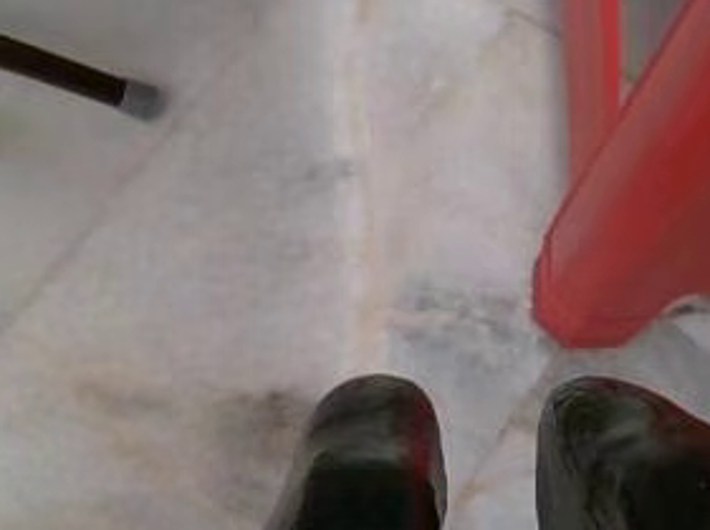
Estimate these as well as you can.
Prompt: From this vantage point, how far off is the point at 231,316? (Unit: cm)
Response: 70.6 cm or so.

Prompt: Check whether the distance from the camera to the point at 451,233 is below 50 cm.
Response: no

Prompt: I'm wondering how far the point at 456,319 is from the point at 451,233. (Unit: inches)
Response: Estimated: 2.4 in.

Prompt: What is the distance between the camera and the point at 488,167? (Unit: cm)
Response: About 73.4 cm from the camera.

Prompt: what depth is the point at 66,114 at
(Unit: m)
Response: That's 0.756 m.

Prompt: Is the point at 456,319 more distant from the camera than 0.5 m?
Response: yes

